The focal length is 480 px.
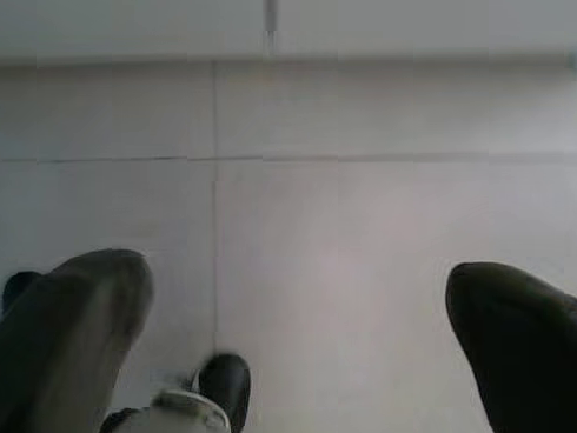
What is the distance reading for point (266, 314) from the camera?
63.9 centimetres

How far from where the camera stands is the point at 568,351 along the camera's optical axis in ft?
0.224

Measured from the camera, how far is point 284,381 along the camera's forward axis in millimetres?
635

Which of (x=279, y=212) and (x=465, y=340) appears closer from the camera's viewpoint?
(x=465, y=340)

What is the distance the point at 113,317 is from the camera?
82mm

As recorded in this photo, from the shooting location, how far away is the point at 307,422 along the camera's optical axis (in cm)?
63.5

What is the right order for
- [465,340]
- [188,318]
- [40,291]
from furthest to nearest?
[188,318]
[465,340]
[40,291]

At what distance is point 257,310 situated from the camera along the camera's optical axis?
0.639 m

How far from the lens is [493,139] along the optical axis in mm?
669

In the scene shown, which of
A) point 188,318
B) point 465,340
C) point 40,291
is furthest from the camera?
point 188,318

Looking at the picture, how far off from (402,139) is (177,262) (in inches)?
13.71

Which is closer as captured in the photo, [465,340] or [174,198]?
[465,340]

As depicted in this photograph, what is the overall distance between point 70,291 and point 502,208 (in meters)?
0.678

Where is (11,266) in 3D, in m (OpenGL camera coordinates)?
(-0.382, -0.069, -0.634)

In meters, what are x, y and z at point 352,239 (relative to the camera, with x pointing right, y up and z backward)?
(0.086, -0.032, -0.651)

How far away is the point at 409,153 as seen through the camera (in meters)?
0.661

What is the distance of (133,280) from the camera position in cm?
9.3

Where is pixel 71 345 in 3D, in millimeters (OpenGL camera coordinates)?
(-30, -18, -65)

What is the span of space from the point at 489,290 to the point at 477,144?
628mm

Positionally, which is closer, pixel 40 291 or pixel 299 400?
pixel 40 291

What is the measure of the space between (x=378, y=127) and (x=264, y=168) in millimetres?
165

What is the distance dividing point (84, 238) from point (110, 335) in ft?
1.995

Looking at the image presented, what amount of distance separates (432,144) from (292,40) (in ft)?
0.767
